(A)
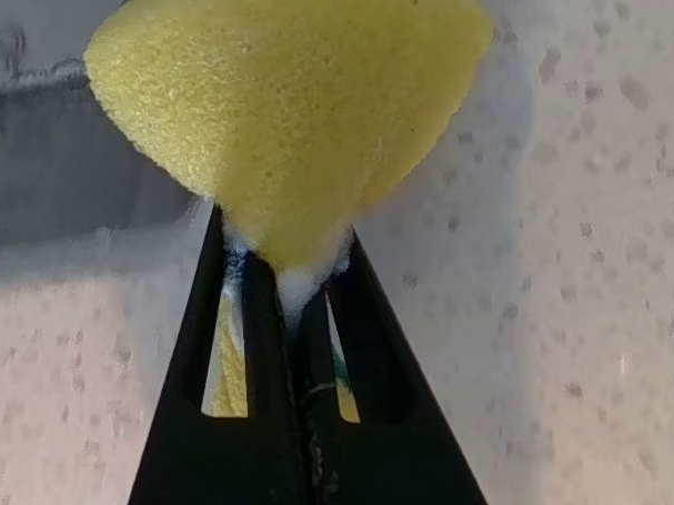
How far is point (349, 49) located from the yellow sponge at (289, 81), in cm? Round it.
1 cm.
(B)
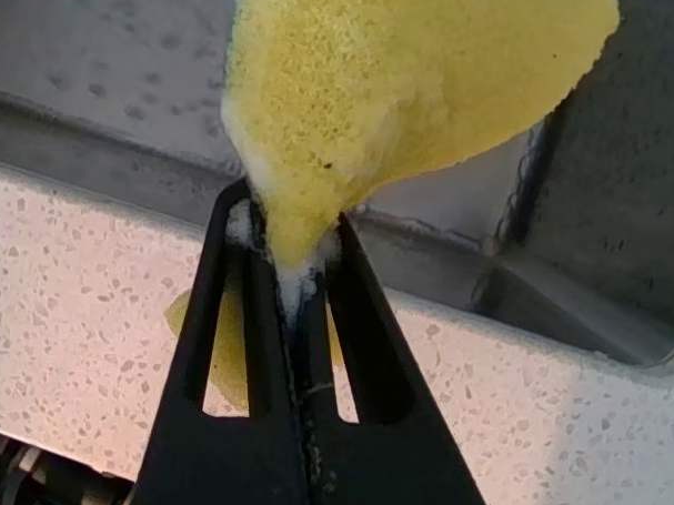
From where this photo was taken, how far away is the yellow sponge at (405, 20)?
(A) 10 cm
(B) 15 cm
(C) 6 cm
A
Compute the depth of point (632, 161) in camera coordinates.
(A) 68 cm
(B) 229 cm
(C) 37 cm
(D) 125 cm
C
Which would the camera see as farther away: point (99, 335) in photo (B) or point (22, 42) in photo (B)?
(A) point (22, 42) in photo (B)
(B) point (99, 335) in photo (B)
A
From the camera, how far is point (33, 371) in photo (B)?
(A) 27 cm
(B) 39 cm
A
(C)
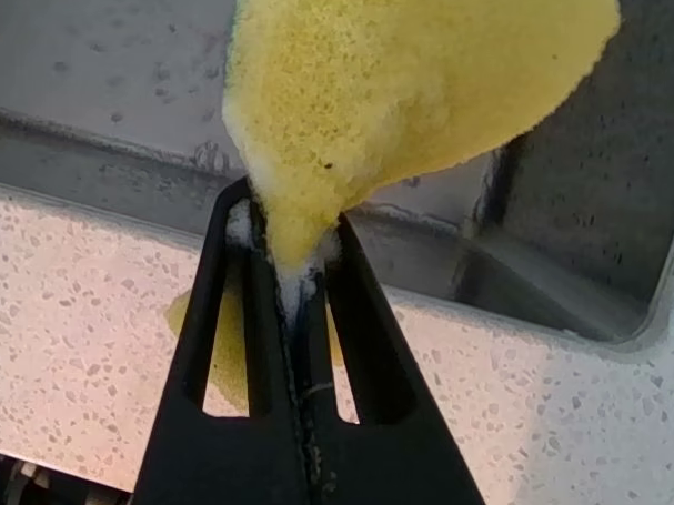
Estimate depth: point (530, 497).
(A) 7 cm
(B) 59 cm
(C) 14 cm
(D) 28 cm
D
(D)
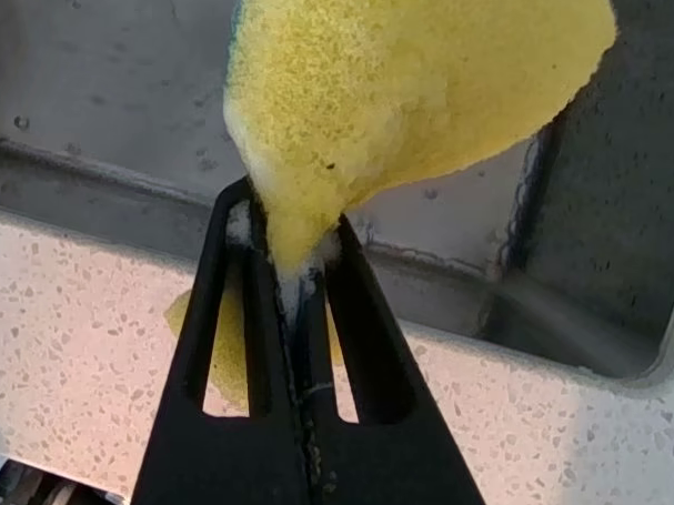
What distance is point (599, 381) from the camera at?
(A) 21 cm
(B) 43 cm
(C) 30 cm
C
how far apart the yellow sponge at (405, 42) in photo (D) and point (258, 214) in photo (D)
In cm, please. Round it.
4 cm.
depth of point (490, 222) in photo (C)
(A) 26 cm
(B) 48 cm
B
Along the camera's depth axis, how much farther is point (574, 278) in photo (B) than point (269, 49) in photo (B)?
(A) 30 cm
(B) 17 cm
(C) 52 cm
A
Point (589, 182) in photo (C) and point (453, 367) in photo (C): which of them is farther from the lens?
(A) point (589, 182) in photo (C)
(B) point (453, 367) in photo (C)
A
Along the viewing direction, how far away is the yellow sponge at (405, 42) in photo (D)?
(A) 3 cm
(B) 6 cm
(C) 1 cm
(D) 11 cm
D
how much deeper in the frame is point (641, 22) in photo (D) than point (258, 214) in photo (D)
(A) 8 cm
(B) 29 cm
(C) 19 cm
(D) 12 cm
B
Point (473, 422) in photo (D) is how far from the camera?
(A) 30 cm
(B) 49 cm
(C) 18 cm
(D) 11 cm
A
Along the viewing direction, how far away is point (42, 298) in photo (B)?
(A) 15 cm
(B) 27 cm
B
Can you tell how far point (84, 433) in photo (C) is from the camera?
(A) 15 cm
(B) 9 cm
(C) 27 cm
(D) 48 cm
C
